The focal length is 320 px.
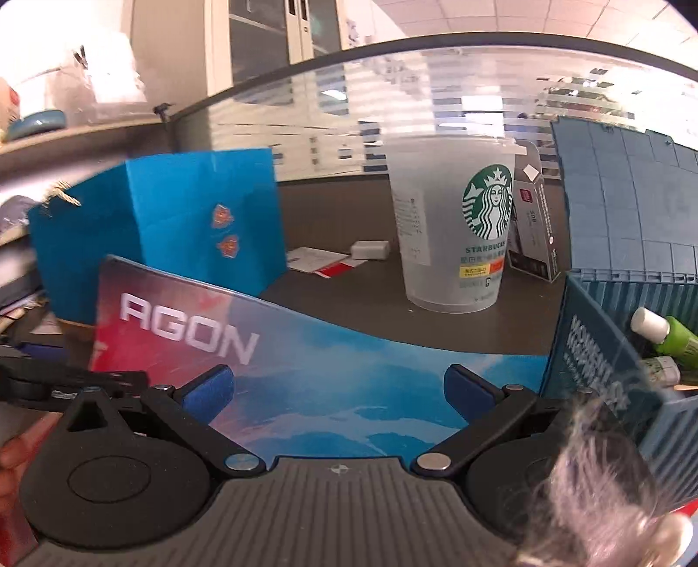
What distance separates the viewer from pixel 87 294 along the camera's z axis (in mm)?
277

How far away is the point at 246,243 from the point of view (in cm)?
39.4

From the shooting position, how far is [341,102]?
48.8cm

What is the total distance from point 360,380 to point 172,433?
0.572ft

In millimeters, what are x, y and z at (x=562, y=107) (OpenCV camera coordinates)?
(317, -254, 318)

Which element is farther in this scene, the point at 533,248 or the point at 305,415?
the point at 533,248

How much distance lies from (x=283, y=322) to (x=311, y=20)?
3.822 feet

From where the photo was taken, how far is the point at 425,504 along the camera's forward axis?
0.044 metres

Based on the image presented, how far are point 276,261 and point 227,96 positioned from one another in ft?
1.330

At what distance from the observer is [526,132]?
355 mm

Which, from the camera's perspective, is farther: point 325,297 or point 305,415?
point 325,297

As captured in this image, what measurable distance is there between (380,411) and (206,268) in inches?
9.10

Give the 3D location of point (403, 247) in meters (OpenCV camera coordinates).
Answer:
(0.070, -0.044, 0.333)

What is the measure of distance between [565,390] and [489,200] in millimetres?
178

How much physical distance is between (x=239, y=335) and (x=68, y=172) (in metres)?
0.862

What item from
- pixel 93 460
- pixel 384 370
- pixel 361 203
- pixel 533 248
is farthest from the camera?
pixel 361 203

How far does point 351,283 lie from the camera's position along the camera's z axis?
41.6cm

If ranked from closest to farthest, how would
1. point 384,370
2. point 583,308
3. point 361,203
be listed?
1. point 583,308
2. point 384,370
3. point 361,203

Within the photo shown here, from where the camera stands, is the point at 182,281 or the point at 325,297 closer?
the point at 182,281

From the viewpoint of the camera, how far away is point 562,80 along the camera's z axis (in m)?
0.302

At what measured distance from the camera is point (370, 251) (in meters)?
0.484

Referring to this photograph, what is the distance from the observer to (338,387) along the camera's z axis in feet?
0.737

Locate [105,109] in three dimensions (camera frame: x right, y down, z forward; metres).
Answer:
(-0.539, -0.423, 0.531)
